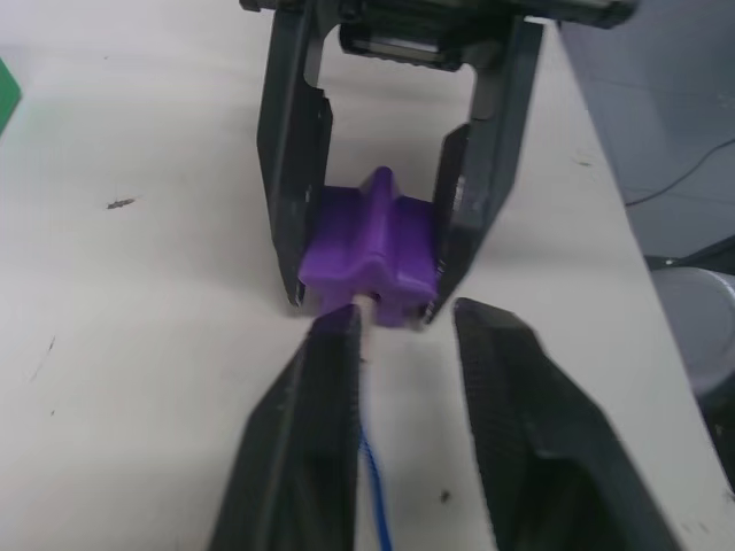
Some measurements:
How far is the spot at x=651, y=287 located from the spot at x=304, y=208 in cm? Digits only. 10.8
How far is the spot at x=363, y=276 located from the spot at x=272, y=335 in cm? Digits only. 2.9
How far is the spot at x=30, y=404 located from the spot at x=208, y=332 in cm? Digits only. 4.1
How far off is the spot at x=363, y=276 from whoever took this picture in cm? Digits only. 10.0
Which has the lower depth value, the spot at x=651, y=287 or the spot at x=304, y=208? spot at x=304, y=208
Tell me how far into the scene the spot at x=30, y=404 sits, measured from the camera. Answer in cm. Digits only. 10.0
